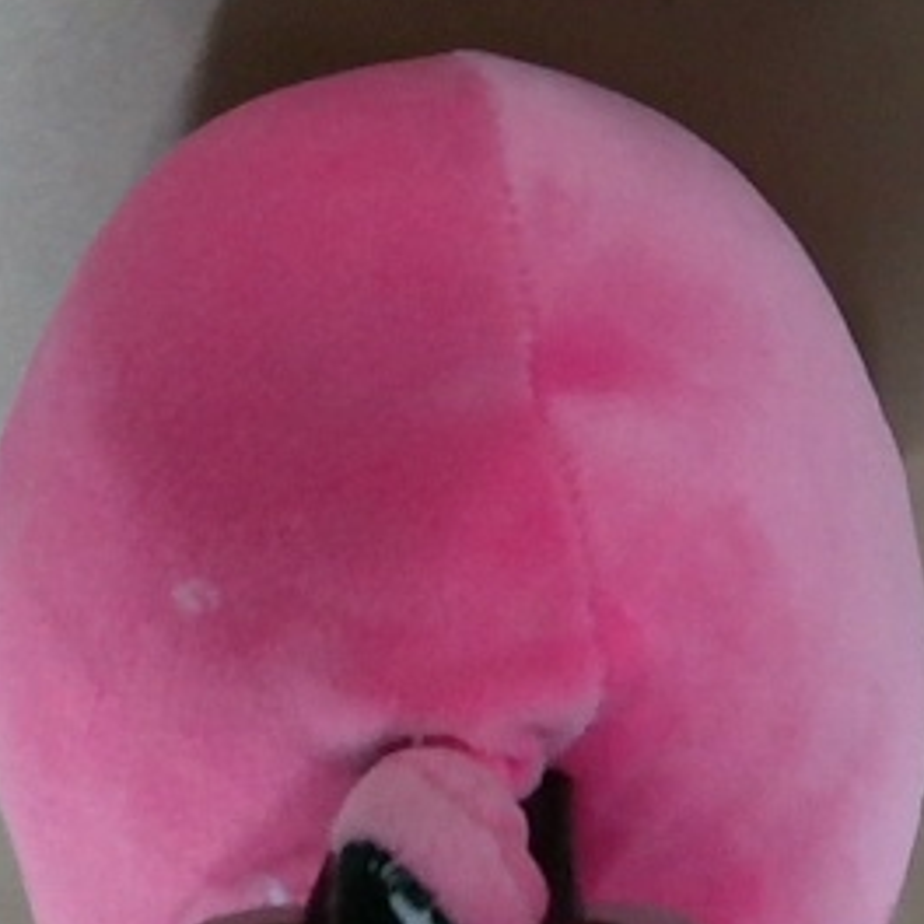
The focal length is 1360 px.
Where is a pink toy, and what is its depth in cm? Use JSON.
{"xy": [446, 421], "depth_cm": 15.3}
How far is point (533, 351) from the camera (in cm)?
15.8
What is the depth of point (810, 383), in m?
0.182
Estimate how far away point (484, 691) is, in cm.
14.1
